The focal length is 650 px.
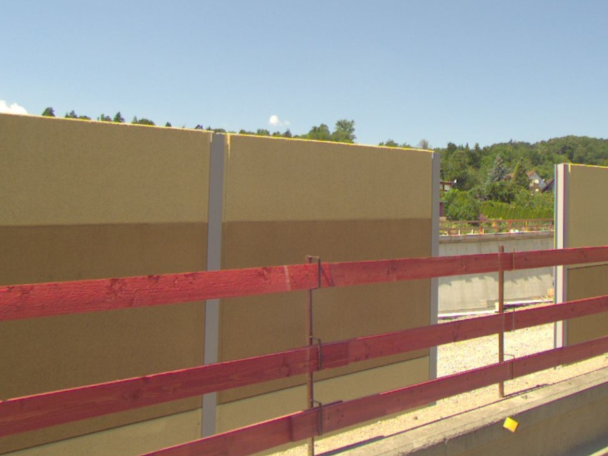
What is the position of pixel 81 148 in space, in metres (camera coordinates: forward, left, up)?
(7.98, 2.73, 0.95)

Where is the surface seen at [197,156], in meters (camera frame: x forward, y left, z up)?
(9.06, 1.48, 0.97)

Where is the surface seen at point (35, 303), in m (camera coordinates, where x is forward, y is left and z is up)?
(7.63, 3.13, -0.85)

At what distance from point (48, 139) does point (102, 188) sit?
2.82 ft

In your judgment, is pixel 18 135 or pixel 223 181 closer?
pixel 18 135

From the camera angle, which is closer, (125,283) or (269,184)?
(125,283)

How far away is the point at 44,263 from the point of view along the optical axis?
7697 millimetres

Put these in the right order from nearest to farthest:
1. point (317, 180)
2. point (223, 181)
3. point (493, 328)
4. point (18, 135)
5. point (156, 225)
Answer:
point (18, 135)
point (156, 225)
point (223, 181)
point (317, 180)
point (493, 328)

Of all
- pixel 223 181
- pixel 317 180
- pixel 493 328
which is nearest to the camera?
pixel 223 181

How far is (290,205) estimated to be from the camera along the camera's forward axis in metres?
10.1

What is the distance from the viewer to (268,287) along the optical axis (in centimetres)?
986

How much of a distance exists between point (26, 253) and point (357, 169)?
5551 mm

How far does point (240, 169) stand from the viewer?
31.3 ft

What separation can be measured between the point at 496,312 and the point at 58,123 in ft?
116

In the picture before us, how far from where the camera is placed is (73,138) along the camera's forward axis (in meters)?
7.92

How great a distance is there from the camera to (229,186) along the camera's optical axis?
941cm

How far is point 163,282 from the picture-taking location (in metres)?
8.71

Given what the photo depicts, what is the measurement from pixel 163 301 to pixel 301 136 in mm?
3336

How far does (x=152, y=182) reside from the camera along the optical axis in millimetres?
8620

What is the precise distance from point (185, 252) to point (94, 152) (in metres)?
1.80

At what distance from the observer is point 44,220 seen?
7.72 m

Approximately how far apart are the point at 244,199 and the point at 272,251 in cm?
92

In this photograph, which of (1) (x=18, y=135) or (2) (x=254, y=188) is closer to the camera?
(1) (x=18, y=135)
